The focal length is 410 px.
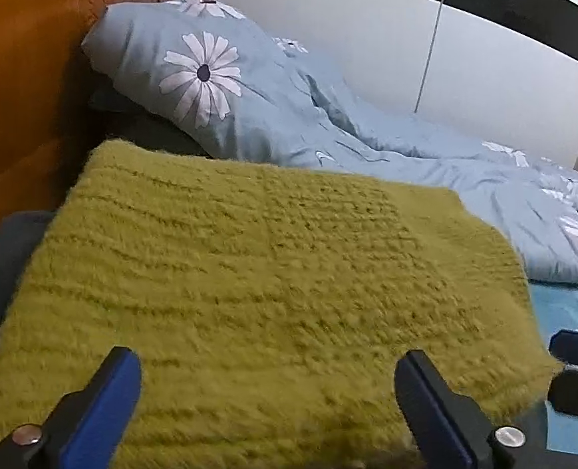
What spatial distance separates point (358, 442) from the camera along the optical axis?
4.65 inches

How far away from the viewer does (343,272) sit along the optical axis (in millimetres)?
197

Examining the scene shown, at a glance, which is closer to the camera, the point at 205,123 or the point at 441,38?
the point at 205,123

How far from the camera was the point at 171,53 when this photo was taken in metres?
0.52

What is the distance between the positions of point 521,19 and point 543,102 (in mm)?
449

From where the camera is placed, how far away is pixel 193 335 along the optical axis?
14.8cm

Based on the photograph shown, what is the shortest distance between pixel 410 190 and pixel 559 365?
0.16 m

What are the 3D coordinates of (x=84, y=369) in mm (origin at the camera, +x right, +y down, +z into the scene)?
(-67, 44, 117)

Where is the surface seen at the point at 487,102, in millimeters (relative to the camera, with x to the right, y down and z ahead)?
(988, -651, 1780)

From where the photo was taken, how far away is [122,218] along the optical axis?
0.592ft

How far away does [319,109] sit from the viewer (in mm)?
823

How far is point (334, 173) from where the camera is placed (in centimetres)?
28.1

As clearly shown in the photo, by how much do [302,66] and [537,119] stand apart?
1.58 meters

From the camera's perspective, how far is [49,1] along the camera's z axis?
0.42 m

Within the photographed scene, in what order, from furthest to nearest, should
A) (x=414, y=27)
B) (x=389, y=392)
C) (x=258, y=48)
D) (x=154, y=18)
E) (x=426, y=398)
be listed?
1. (x=414, y=27)
2. (x=258, y=48)
3. (x=154, y=18)
4. (x=389, y=392)
5. (x=426, y=398)

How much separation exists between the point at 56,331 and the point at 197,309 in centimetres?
5.8

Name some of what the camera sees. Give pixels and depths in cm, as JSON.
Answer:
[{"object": "folded olive-green fuzzy knit sweater", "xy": [257, 306], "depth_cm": 16.9}]

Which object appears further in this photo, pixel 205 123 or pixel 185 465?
pixel 205 123
